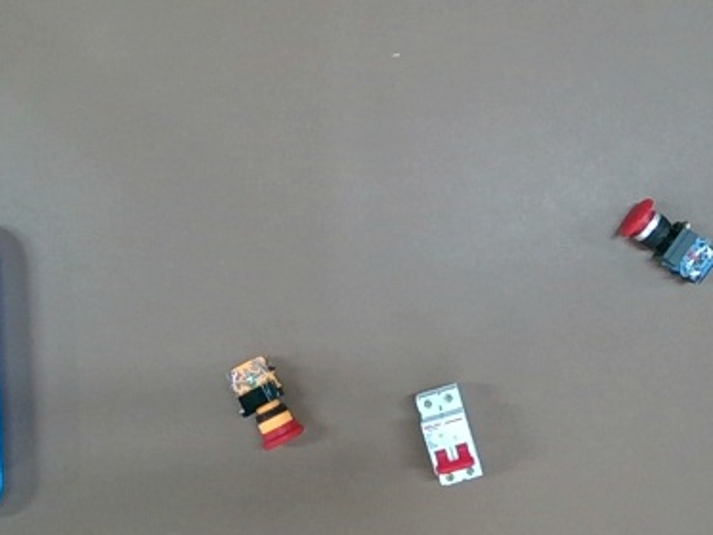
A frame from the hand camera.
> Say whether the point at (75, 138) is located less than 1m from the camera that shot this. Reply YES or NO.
YES
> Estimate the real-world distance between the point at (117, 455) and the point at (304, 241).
26cm
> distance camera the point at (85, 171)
68cm, roughly.
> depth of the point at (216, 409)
Approximately 67cm.
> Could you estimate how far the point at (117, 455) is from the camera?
About 68cm.
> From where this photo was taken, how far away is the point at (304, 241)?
Close to 66cm.
